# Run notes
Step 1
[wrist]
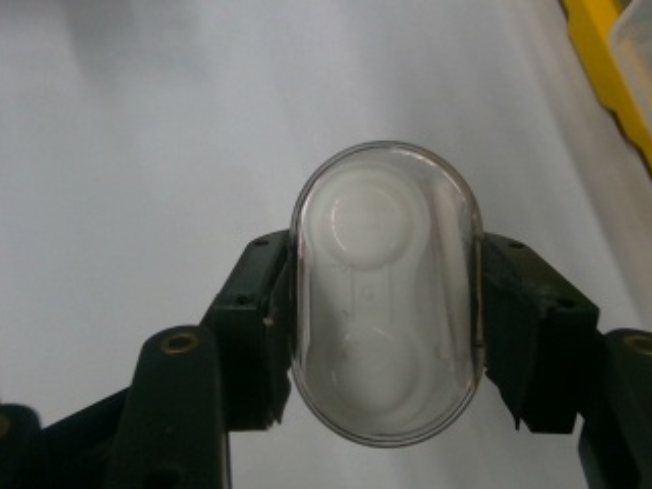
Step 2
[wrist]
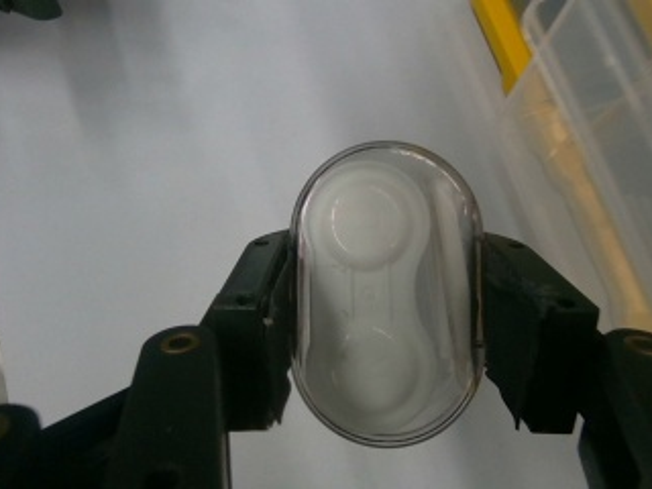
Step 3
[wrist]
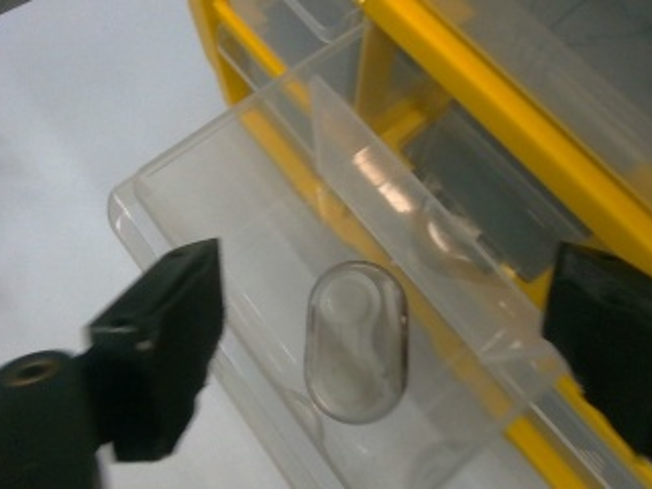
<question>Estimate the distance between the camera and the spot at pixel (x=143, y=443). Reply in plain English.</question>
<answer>Around 7 centimetres.</answer>
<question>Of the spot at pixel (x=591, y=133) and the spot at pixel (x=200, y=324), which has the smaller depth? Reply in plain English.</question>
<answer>I'd say the spot at pixel (x=200, y=324).</answer>
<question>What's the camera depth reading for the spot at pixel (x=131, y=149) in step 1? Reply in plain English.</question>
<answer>Approximately 26 centimetres.</answer>
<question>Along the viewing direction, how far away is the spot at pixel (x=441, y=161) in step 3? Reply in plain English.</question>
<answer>Looks like 23 centimetres.</answer>
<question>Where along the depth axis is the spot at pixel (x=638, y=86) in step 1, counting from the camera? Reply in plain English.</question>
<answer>Depth: 22 centimetres.</answer>
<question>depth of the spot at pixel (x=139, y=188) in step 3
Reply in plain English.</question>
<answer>Close to 13 centimetres.</answer>
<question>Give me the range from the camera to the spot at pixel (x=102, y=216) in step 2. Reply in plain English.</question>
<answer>Looks like 29 centimetres.</answer>
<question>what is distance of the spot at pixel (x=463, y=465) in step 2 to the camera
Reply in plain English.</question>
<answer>Approximately 26 centimetres.</answer>
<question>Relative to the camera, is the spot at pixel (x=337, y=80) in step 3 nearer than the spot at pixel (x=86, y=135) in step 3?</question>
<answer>yes</answer>
